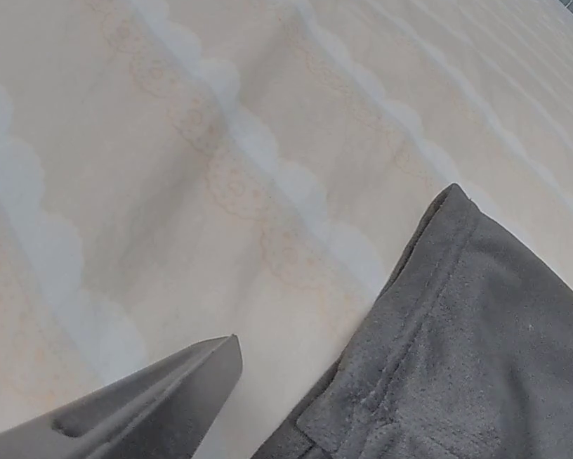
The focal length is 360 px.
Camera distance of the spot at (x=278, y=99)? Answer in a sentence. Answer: The distance between the lens and the spot at (x=278, y=99) is 5.9 in.
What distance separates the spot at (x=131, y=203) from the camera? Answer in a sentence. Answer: In camera coordinates, the spot at (x=131, y=203) has a depth of 4.4 in.
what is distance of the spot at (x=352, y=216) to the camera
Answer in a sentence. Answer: The distance from the camera to the spot at (x=352, y=216) is 5.4 in.
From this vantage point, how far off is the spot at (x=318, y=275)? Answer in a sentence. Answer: In this image, the depth of the spot at (x=318, y=275) is roughly 4.8 in.
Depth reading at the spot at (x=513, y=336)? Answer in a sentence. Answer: The scene depth at the spot at (x=513, y=336) is 4.3 in.
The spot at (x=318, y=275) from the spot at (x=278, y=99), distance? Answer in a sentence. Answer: The spot at (x=318, y=275) and the spot at (x=278, y=99) sit about 3.0 in from each other.
